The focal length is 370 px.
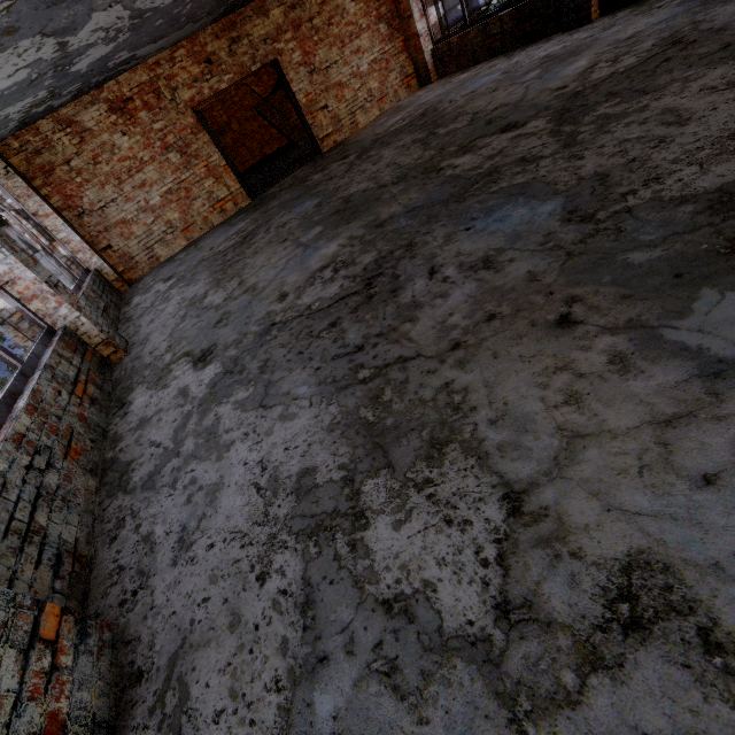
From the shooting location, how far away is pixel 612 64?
448cm

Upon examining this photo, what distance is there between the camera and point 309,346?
2.91 metres

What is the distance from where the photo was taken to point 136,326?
18.7 ft

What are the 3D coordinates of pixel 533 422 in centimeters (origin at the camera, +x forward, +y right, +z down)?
(159, 72, 24)

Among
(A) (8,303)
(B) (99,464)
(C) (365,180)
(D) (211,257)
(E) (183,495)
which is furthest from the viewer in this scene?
(D) (211,257)

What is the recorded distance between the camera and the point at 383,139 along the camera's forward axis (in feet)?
24.9

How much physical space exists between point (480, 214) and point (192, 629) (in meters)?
3.44

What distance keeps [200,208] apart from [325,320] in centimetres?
785

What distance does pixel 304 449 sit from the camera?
2096 millimetres

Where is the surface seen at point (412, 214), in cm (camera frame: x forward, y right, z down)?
(392, 48, -163)

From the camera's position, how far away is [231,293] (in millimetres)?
4766

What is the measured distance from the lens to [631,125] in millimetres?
3137

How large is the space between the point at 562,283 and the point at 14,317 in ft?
18.1

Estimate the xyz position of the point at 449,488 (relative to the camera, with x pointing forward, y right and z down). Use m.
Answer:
(1.54, 0.34, 0.51)

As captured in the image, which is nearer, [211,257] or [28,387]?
[28,387]

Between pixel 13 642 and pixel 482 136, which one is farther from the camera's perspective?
pixel 482 136

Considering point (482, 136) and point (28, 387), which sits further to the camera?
point (482, 136)

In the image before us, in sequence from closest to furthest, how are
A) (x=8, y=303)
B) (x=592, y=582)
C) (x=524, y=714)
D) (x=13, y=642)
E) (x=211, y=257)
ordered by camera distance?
1. (x=524, y=714)
2. (x=592, y=582)
3. (x=13, y=642)
4. (x=8, y=303)
5. (x=211, y=257)

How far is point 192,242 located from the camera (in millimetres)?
9031

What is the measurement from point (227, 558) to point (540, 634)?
1393 mm

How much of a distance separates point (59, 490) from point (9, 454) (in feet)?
1.18

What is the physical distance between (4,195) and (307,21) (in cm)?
757

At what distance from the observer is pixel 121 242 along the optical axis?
8.49 m
